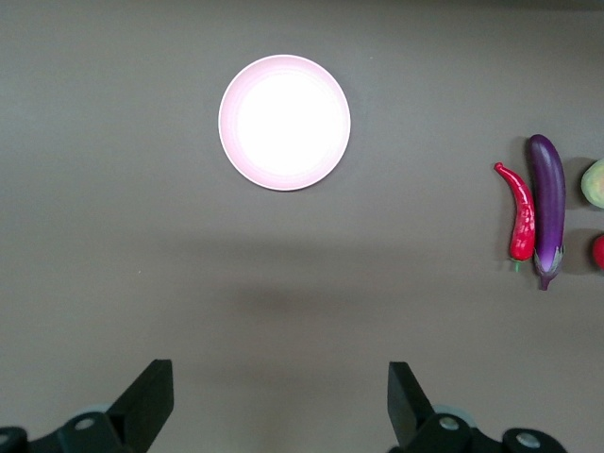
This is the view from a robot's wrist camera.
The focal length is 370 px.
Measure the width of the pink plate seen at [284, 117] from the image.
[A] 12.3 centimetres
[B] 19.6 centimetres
B
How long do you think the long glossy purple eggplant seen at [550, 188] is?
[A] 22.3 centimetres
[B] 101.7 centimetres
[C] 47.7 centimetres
A
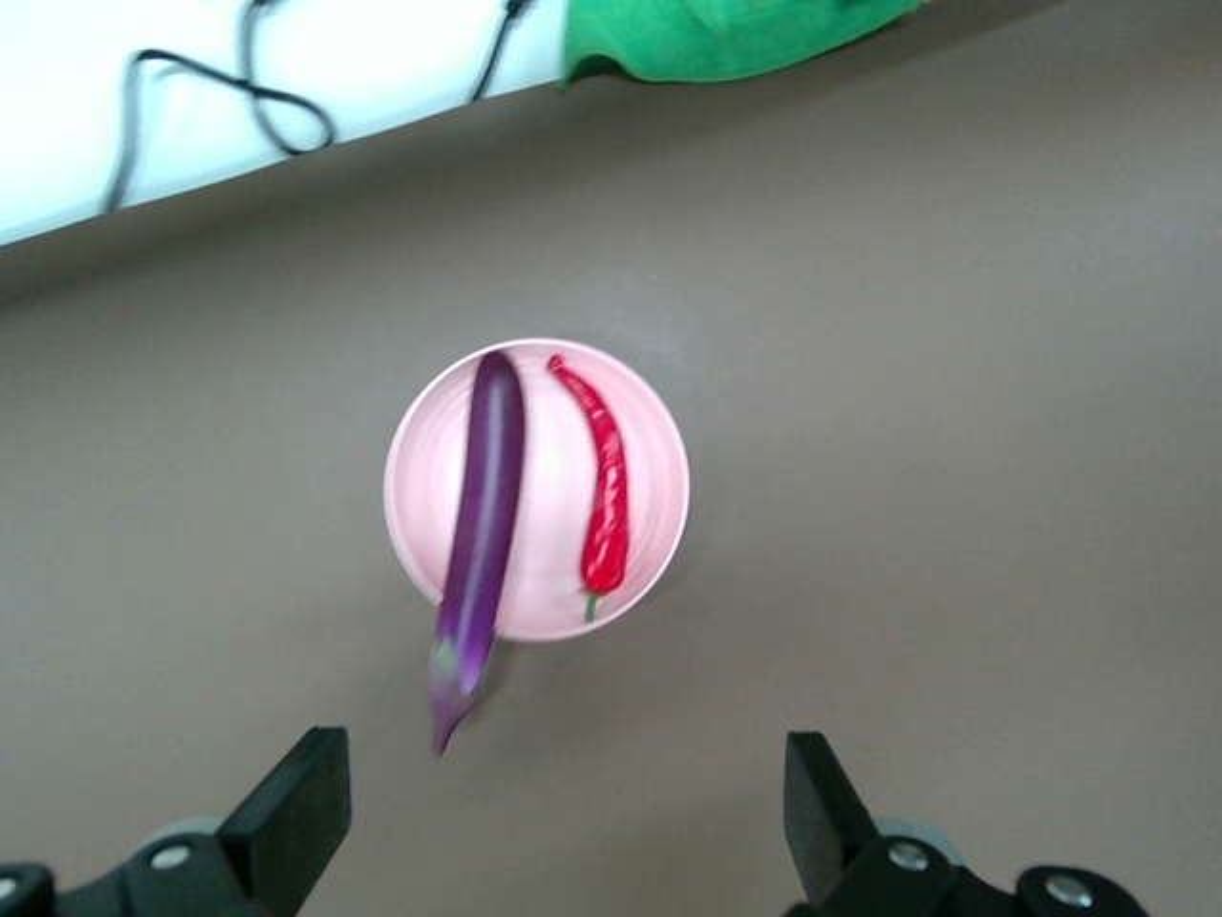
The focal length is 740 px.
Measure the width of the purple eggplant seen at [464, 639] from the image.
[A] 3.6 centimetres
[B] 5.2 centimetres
A
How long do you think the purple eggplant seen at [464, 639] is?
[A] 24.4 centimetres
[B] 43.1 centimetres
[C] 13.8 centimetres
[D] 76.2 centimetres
A
